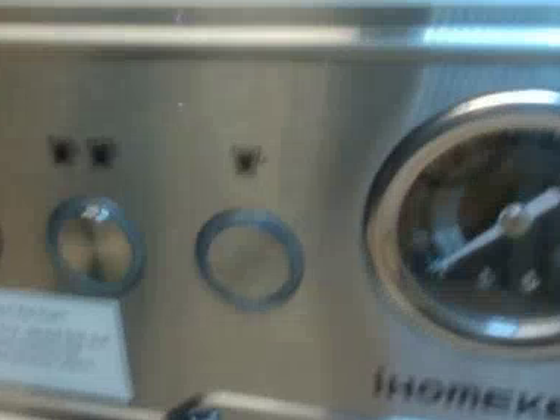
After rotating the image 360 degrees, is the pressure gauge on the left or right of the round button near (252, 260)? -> Right.
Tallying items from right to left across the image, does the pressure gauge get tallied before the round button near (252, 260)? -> Yes.
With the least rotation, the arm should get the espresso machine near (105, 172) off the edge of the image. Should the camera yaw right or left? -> Right.
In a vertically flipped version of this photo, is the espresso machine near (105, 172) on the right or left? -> Left.
